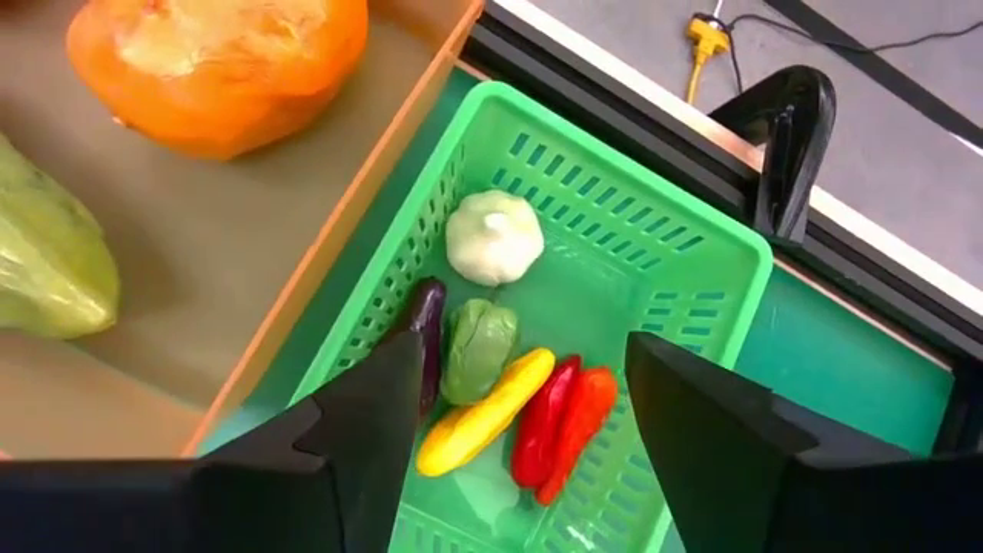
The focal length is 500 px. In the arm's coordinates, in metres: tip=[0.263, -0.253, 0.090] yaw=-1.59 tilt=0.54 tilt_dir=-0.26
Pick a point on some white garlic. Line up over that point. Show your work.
White garlic: at (495, 238)
Spot straight below the gripper: (493, 357)
Error right in the picture ≈ 0.000 m
Error up in the picture ≈ 0.041 m
Picture right, in the arm's axes = (cos(yaw), sin(yaw)) = (cos(-1.59), sin(-1.59)) = (-0.019, -1.000)
Picture up, in the arm's axes = (-sin(yaw), cos(yaw)) = (1.000, -0.019)
Move = error right · picture right + error up · picture up = 0.000 · (-0.019, -1.000) + 0.041 · (1.000, -0.019) = (0.041, -0.001) m
Goal = tip + move = (0.263, -0.253) + (0.041, -0.001) = (0.304, -0.254) m
Distance to move = √(0.041² + (-0.001)²) = 0.041 m
Lined up already (within 0.02 m)? 0.041 ≥ 0.02, so no
